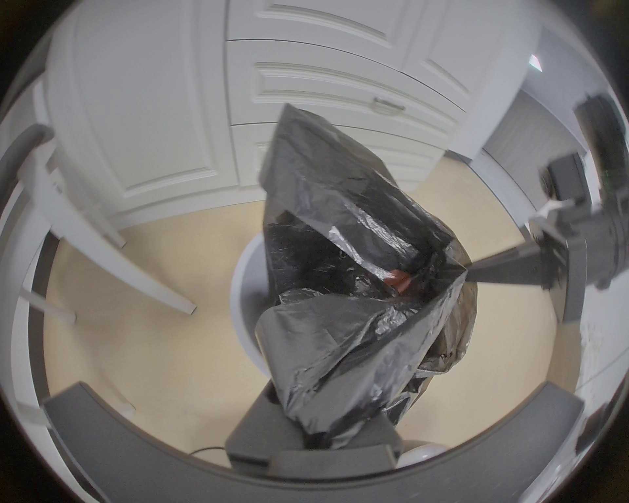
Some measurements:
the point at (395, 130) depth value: 0.428m
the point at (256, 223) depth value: 0.501m
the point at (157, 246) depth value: 0.398m
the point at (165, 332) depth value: 0.298m
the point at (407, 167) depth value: 0.589m
